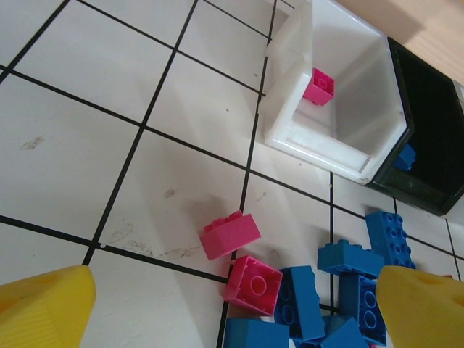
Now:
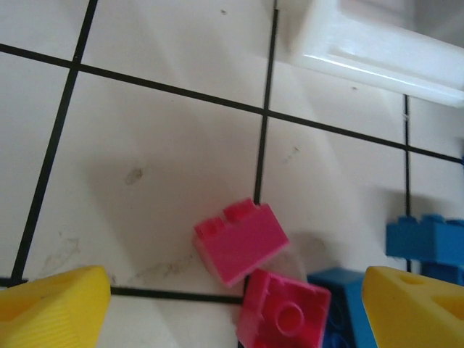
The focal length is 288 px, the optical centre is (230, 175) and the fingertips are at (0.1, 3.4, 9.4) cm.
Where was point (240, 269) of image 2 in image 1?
[231, 248]
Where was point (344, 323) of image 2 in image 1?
[290, 294]
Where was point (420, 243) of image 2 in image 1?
[336, 256]
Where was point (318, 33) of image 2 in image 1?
[281, 130]
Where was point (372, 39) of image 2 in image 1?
[311, 137]
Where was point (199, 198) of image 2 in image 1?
[205, 213]
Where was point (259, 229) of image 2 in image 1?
[245, 227]
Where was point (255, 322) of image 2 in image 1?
[238, 283]
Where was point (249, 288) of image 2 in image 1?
[233, 270]
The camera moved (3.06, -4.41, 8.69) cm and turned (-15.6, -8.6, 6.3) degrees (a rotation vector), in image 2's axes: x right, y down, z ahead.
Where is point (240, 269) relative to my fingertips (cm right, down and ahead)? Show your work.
Same point in image 1: (231, 248)
Lens distortion: small
Corrected for the turn = (231, 248) rotated by (15.6, 8.6, -6.3) degrees = (278, 166)
Parallax in y = 166 - 269 = -103 px
Pixels from centre = 166 - 175 = -9 px
Depth = (focal length × move down - pixels from centre × move ahead) / parallax = (288 × (-4.41) - (-9) × 8.69) / (-103) = (-1270.08 - (-78.21)) / (-103) = -1191.87 / (-103) = 11.6 cm
Right of the camera = (x - centre x) × depth / focal length = (240 - 230) × 11.6 / 288 = 0.4 cm
Down from the camera = (y - centre y) × depth / focal length = (269 - 175) × 11.6 / 288 = 3.8 cm
Offset = (right, down, depth) - fingertips = (0.4, 3.8, 11.6) - (0.1, 3.4, 9.4) = (0.3, 0.4, 2.2) cm
Between the fingers? no
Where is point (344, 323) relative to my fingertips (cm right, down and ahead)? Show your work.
Same point in image 1: (290, 294)
Lens distortion: small
Corrected for the turn = (290, 294) rotated by (15.6, 8.6, -6.3) degrees = (340, 204)
Parallax in y = 204 - 323 = -119 px
Pixels from centre = 204 - 175 = 29 px
Depth = (focal length × move down - pixels from centre × move ahead) / parallax = (288 × (-4.41) - 29 × 8.69) / (-119) = (-1270.08 - 252.01) / (-119) = -1522.09 / (-119) = 12.8 cm
Right of the camera = (x - centre x) × depth / focal length = (344 - 230) × 12.8 / 288 = 5.1 cm
Down from the camera = (y - centre y) × depth / focal length = (323 - 175) × 12.8 / 288 = 6.6 cm
Offset = (right, down, depth) - fingertips = (5.1, 6.6, 12.8) - (0.1, 3.4, 9.4) = (5.0, 3.2, 3.4) cm
Between the fingers? no
